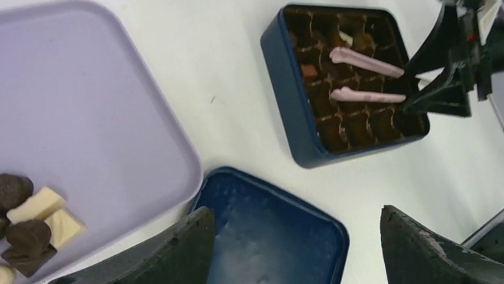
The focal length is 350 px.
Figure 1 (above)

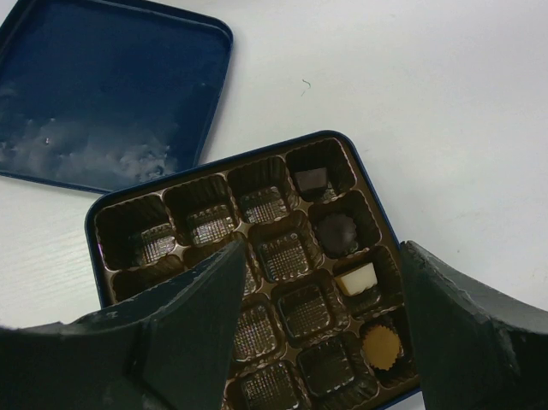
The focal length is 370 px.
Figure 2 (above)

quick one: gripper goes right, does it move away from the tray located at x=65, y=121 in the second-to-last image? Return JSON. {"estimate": true}
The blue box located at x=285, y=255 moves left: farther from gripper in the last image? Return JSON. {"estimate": true}
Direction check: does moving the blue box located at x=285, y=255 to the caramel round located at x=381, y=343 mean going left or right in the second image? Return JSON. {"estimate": "right"}
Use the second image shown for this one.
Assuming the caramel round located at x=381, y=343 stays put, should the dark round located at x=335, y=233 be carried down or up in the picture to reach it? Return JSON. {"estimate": "down"}
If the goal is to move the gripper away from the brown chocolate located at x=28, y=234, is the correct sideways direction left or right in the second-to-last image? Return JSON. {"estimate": "right"}
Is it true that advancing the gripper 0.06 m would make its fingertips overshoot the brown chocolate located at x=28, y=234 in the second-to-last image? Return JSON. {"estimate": true}
